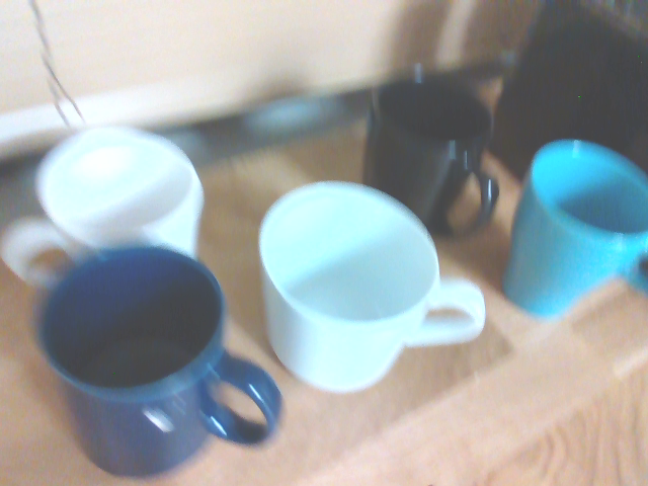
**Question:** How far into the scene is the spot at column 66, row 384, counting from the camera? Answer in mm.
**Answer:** 263 mm

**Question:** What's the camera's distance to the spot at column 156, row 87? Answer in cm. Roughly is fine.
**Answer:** 47 cm

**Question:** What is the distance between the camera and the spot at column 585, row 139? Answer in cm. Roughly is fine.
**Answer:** 47 cm

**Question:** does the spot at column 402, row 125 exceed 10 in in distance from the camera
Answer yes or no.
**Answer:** yes

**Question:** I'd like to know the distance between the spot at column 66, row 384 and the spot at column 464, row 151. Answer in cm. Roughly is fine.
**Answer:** 26 cm

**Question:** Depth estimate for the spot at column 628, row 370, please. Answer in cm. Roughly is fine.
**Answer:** 43 cm

